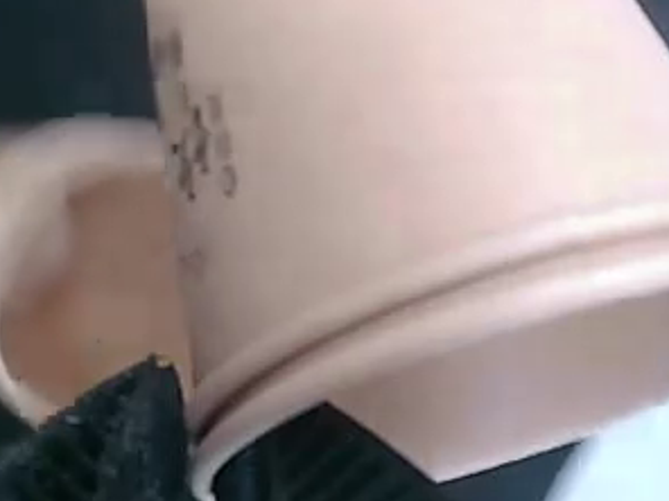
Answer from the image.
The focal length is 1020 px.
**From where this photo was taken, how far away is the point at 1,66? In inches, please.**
12.2 inches

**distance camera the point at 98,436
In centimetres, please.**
11.5 centimetres

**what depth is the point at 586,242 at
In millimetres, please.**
106 millimetres

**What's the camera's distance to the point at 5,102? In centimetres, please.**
31.2 centimetres

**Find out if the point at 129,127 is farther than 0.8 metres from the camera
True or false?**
false

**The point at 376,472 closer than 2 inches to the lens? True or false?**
false

